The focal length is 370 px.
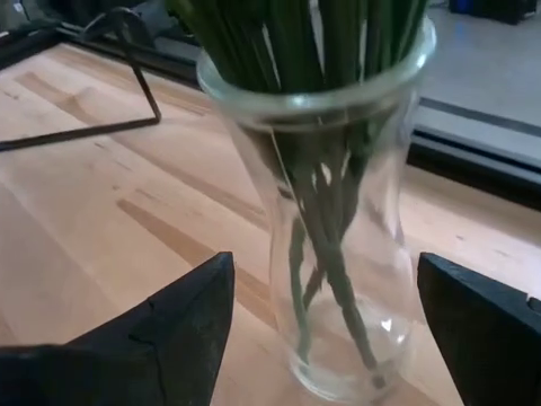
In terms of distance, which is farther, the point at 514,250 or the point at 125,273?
the point at 125,273

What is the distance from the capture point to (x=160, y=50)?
436 mm

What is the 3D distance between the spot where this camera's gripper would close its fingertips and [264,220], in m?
0.131

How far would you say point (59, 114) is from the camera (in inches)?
15.86

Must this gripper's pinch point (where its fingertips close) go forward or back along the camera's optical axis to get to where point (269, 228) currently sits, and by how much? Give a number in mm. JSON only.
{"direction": "forward", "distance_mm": 124}

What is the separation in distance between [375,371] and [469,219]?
0.347 feet

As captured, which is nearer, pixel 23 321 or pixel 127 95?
pixel 23 321

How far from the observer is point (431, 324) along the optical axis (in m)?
0.094

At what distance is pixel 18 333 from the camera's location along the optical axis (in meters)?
0.216

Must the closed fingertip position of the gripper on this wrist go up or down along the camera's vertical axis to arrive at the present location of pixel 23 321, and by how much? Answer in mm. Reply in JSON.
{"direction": "down", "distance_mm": 50}

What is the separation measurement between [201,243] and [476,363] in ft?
0.600

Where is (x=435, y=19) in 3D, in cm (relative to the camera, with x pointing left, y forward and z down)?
(-109.8, 233.8, -121.9)

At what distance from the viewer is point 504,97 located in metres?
1.648

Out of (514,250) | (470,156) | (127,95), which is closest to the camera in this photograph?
(514,250)

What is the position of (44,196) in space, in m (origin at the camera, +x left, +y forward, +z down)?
(0.180, 0.304, -0.005)

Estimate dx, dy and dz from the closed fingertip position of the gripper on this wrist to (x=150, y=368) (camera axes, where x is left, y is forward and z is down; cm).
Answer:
(3.7, -5.0, 0.6)

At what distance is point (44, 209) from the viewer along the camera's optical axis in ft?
0.958

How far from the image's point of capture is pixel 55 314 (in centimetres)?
22.0

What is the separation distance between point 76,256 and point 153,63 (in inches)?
10.24

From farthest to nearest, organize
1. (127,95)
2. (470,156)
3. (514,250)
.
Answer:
(127,95) > (470,156) > (514,250)

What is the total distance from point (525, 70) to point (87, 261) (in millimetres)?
2203

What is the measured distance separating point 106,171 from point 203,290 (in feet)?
0.867

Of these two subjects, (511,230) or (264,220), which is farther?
(264,220)

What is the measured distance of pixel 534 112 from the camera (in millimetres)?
1537

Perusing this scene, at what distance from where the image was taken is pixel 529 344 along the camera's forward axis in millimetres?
59

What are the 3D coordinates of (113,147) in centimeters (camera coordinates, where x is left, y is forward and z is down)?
(13.9, 33.6, -5.0)

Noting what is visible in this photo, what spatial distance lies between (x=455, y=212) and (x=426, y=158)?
4.5 centimetres
